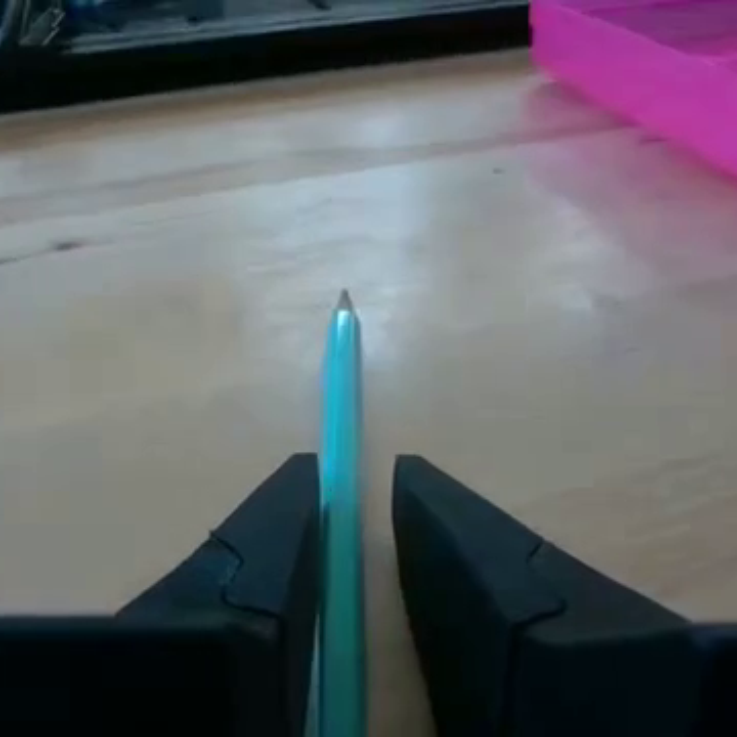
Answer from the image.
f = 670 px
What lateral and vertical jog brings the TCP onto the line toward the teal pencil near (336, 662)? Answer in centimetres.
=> 0.5 centimetres to the left; 1.3 centimetres down
